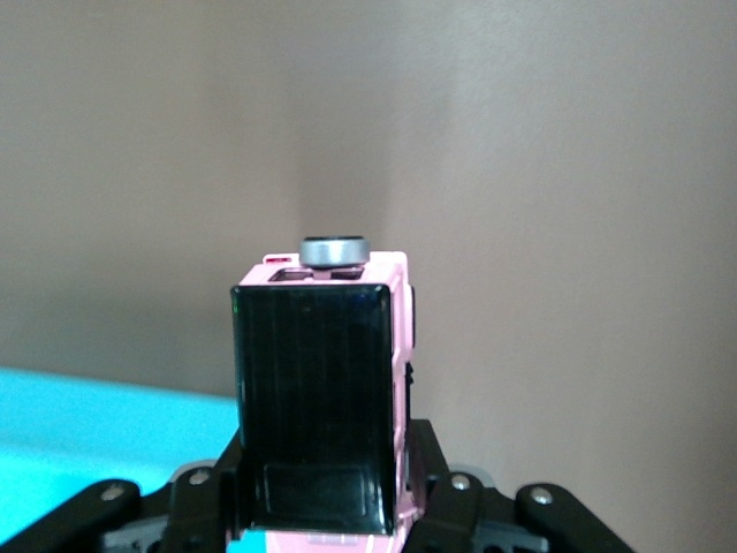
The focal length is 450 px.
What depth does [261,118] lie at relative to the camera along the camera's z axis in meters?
0.266

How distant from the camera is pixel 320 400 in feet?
0.397

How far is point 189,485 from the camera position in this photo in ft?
0.367

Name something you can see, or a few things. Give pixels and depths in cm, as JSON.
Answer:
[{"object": "pink jeep toy", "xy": [325, 398], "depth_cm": 12.1}]

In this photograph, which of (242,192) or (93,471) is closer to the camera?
(93,471)

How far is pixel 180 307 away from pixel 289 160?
0.118 m

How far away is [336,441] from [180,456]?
0.142 meters

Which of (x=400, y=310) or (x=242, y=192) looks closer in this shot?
(x=400, y=310)

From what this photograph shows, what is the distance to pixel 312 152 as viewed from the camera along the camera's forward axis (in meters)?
0.267

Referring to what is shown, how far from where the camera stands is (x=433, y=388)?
28.4 cm

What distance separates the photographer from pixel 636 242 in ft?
0.861

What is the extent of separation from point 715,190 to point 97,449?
14.53 inches

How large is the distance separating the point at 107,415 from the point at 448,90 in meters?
0.270

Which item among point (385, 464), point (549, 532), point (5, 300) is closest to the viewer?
point (549, 532)

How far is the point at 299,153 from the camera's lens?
0.267m

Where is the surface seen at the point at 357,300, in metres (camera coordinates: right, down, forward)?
(-0.004, 0.006, 0.116)

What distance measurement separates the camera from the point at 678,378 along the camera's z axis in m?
0.273

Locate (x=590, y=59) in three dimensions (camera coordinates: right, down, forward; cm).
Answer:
(12.3, -12.3, 24.8)
